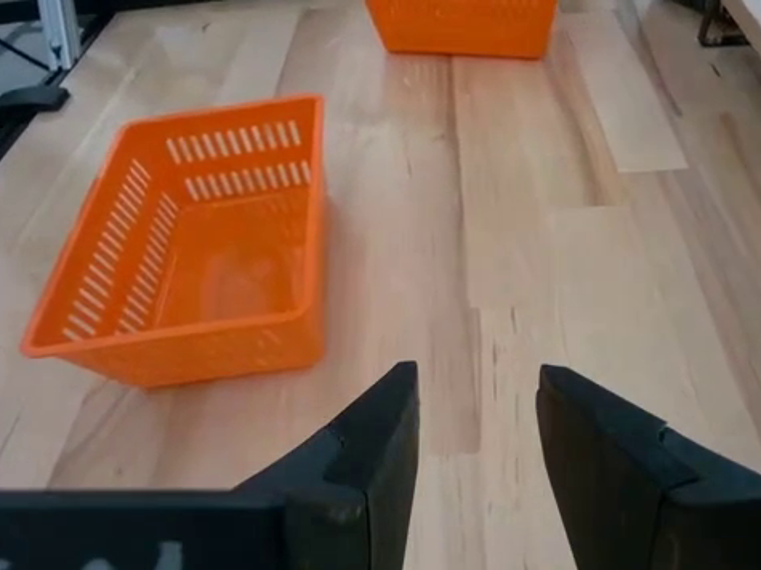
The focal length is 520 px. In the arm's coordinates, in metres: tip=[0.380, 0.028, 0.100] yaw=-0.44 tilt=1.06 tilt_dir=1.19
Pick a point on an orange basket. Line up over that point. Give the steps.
Orange basket: pixel (180, 301)
Spot straight below the gripper: (492, 529)
Offset right in the image ≈ -0.157 m
Offset up in the image ≈ 0.114 m
Image right, in the arm's axes = (cos(yaw), sin(yaw)) = (cos(-0.44), sin(-0.44)) = (0.905, -0.426)
Image up, in the arm's axes = (-sin(yaw), cos(yaw)) = (0.426, 0.905)
Move = offset right * image right + offset up * image up = -0.157 * (0.905, -0.426) + 0.114 * (0.426, 0.905) = (-0.094, 0.170) m
Goal = tip + move = (0.380, 0.028) + (-0.094, 0.170) = (0.286, 0.198) m
Length of the move = sqrt((-0.094)^2 + 0.170^2) = 0.194 m
Lined up to begin with (within 0.02 m)? 0.194 >= 0.02, so no
